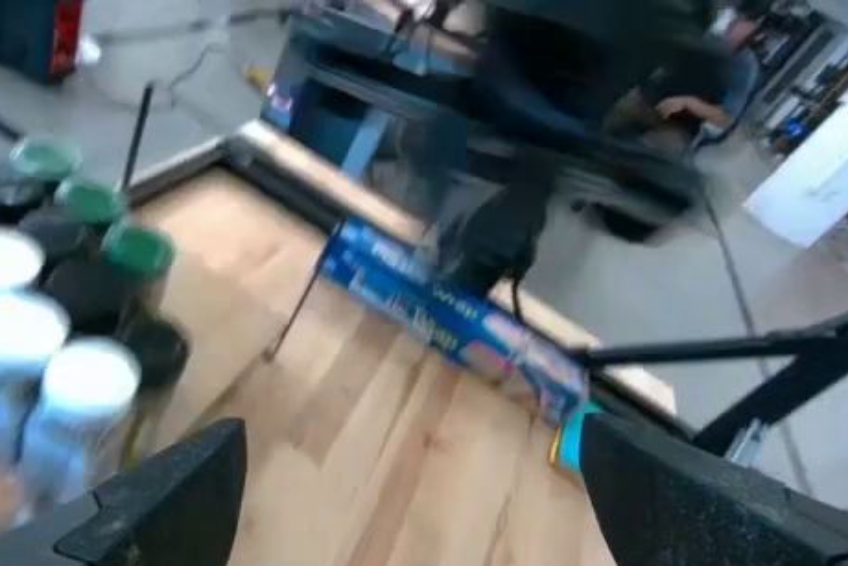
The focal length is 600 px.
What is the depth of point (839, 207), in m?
4.55
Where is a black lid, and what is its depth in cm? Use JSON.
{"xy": [153, 338], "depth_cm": 34.8}
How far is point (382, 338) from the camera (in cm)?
69.8
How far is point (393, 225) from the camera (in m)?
0.88
